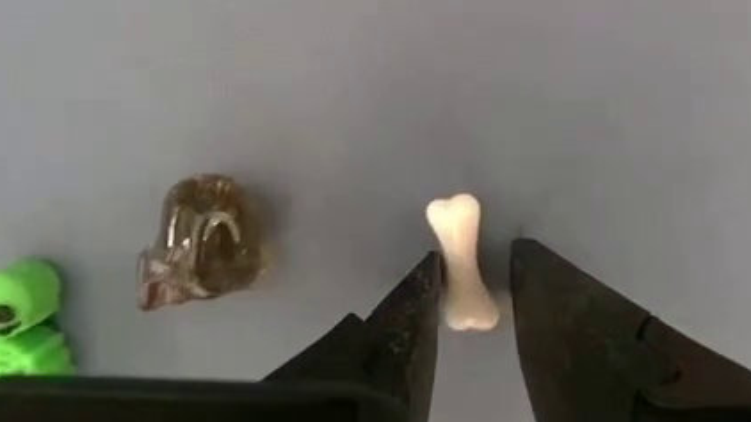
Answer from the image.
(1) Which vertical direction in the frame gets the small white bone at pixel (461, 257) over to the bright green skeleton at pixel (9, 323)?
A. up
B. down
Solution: B.
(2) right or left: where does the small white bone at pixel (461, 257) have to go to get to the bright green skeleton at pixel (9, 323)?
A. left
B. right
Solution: A.
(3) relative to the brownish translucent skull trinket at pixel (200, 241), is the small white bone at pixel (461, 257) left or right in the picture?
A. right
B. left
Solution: A.
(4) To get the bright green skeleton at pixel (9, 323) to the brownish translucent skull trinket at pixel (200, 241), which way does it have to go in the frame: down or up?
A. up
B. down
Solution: A.
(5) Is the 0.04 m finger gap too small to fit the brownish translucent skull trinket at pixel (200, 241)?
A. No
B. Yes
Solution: A.
